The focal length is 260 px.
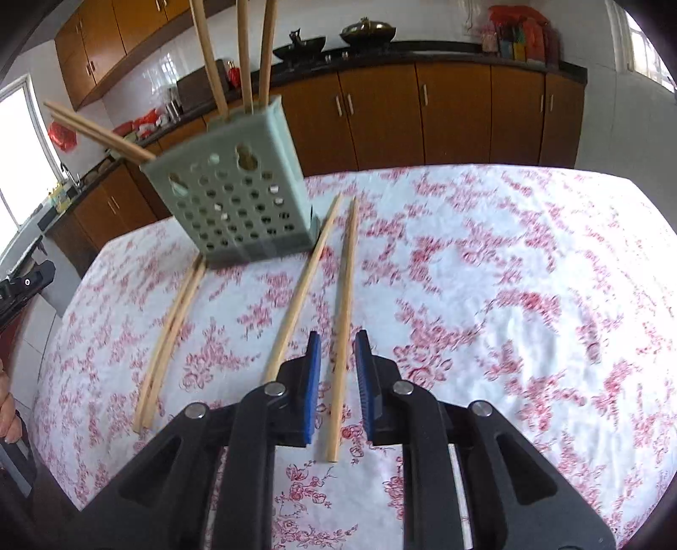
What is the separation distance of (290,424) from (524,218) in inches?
11.39

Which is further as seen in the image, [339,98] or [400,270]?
[339,98]

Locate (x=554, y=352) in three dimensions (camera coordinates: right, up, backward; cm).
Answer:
(15.5, -5.4, -13.2)

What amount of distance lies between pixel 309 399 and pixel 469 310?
0.144m

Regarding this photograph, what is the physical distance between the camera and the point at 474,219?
0.238 meters

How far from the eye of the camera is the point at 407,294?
196 millimetres

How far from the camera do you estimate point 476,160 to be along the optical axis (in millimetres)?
1239

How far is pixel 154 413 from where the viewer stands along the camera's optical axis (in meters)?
0.161

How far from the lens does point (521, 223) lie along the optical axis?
8.67 inches

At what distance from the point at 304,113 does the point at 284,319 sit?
124.2 cm

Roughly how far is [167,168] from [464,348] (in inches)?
10.46

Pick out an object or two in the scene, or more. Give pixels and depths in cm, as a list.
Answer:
- flowered tablecloth (486, 275): 19.0 cm
- pale green perforated utensil holder (237, 190): 19.8 cm

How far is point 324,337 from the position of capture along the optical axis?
186 mm

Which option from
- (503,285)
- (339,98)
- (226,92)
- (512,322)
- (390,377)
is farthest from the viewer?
(226,92)

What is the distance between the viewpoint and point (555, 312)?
150mm

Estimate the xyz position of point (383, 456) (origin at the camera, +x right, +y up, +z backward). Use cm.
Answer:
(2.7, -10.4, -12.3)

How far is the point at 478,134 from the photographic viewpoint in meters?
1.113

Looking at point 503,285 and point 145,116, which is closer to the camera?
point 503,285
